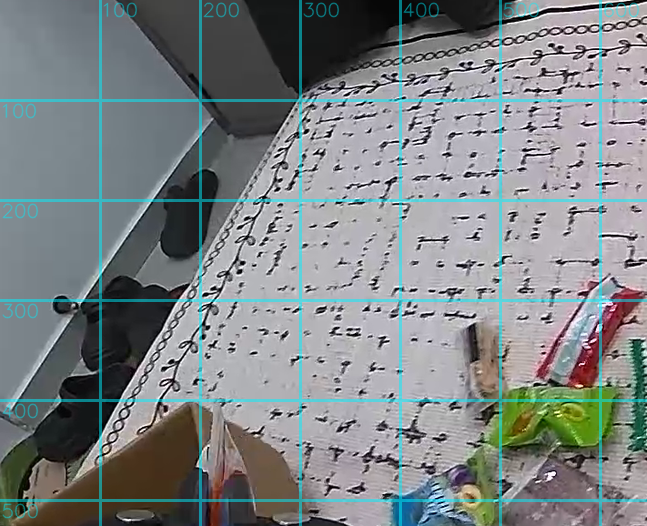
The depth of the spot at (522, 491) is 29 cm.
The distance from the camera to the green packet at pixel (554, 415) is 30 cm.
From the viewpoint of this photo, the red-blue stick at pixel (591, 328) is 33 cm away.
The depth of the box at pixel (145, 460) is 34 cm.
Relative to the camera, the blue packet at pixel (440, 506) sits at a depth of 30 cm.
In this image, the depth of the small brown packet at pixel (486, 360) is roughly 35 cm.
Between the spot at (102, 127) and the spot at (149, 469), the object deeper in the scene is the spot at (102, 127).
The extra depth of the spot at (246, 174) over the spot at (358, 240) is 112 cm.
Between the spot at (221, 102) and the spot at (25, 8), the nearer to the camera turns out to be the spot at (25, 8).
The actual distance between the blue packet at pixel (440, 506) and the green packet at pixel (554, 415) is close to 7 cm.
